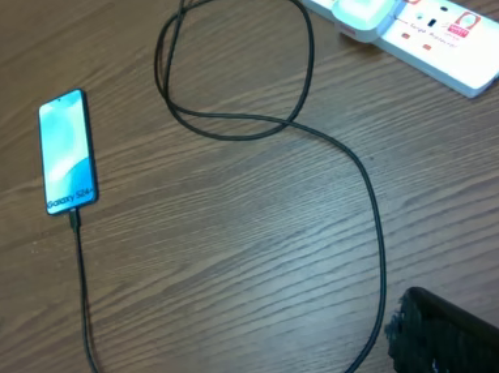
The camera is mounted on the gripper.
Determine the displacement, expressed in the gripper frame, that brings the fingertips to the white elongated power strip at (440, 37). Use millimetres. Expressed in the hand's own frame, the displacement to the white elongated power strip at (440, 37) is 223 millimetres right, 7 millimetres up and 325 millimetres forward.
